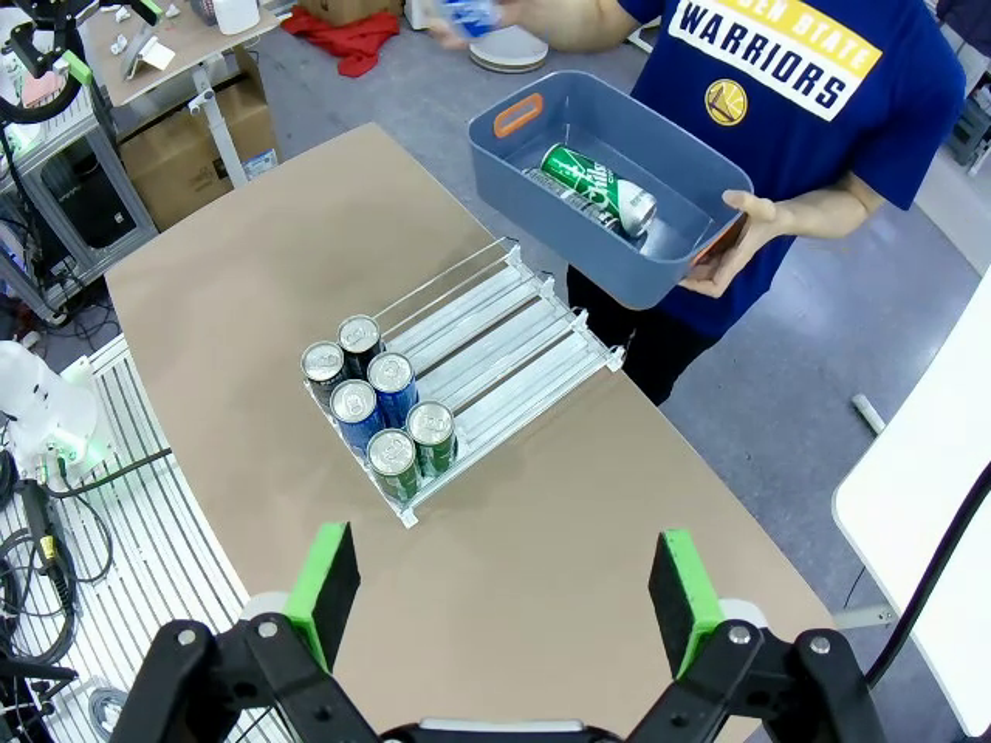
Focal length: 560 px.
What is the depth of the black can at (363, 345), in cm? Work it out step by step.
Real span ≈ 4.4 cm
Edge pixels: (345, 352), (380, 340)
Span in the image = √((380 - 345)² + (352 - 340)²) = 37 px
Depth = focal length × real span / span in the image = 560 × 4.4 / 37 = 66.6 cm
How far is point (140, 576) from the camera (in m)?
0.741
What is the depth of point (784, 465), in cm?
172.3
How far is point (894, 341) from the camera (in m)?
1.966
